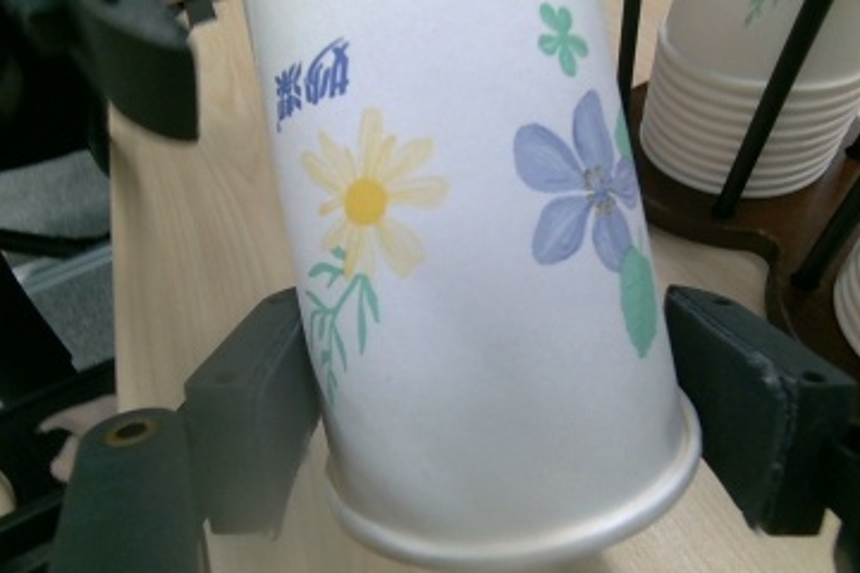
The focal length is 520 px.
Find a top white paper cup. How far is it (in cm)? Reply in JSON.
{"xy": [514, 430], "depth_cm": 5.3}
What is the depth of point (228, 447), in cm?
5.8
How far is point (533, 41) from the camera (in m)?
0.053
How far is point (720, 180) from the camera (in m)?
0.191
